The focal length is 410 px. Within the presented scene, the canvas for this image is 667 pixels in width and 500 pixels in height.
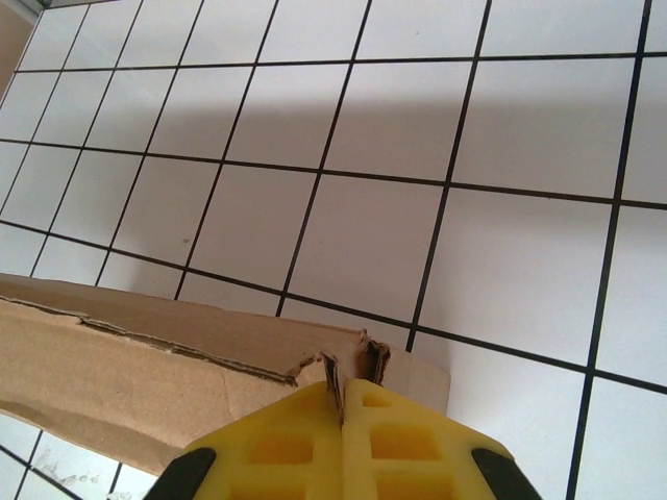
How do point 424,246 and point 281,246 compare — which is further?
point 281,246

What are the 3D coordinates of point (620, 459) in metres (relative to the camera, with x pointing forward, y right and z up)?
(0.209, 0.147, -0.105)

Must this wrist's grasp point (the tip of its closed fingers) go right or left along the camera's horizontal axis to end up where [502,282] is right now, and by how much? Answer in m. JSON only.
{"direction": "right", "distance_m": 0.102}

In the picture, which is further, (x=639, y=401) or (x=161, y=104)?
(x=161, y=104)

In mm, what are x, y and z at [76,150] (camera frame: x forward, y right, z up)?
(455, -286, 116)

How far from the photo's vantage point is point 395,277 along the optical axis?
27.9 cm

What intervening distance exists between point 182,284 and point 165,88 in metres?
0.22

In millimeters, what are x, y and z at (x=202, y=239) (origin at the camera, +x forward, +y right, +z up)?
(352, -112, 13)

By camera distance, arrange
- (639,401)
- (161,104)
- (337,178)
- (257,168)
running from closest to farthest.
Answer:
1. (639,401)
2. (337,178)
3. (257,168)
4. (161,104)

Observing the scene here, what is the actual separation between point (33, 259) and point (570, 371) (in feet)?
1.63

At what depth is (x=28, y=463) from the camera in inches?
14.06

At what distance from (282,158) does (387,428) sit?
29.7 cm

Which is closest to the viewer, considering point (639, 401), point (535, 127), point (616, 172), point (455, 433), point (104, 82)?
point (455, 433)

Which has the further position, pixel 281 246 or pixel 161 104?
pixel 161 104

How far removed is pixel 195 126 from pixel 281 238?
0.521ft

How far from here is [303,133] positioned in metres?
0.34

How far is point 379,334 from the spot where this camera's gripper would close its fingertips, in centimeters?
18.3

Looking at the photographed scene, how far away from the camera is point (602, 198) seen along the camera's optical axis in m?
0.24

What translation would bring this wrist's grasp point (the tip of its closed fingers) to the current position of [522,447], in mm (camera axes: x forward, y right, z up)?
(133, 103, -73)

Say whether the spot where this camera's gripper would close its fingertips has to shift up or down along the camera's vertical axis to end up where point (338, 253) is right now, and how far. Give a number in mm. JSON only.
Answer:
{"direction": "up", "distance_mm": 35}

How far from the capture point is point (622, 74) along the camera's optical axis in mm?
258

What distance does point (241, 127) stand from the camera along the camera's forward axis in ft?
1.21

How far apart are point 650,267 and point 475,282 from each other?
0.306 feet

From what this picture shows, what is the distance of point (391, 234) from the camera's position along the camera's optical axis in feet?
0.95

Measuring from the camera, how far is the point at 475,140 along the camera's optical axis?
0.28 metres

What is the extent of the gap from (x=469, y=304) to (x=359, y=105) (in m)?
0.18

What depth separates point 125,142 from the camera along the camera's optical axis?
0.42 meters
